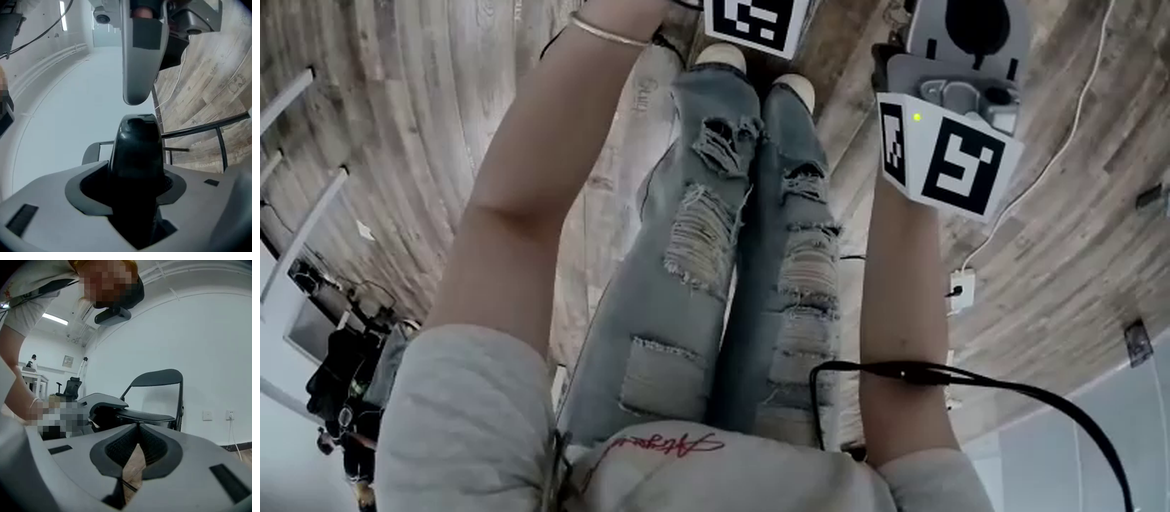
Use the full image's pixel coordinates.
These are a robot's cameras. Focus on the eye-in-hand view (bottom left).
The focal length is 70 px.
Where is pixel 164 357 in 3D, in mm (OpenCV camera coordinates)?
(444, -336, 764)

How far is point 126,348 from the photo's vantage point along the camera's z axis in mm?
1269

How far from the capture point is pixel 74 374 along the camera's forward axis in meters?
3.445

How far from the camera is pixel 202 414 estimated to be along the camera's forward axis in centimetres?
42.8

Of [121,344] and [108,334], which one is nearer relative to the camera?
[121,344]

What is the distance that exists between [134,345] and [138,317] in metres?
0.719

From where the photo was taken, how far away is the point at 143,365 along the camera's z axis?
3.175 ft

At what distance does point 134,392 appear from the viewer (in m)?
0.996

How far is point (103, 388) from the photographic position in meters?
1.634

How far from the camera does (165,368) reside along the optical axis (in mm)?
744

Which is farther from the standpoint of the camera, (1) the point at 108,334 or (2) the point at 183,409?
(1) the point at 108,334

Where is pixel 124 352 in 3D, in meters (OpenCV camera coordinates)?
(-0.042, -0.601, 1.289)

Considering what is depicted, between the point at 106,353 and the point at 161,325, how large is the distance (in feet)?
4.462

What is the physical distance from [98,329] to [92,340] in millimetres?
553

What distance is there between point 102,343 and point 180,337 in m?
2.146

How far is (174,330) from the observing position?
0.684 metres

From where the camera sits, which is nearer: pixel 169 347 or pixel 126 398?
pixel 169 347

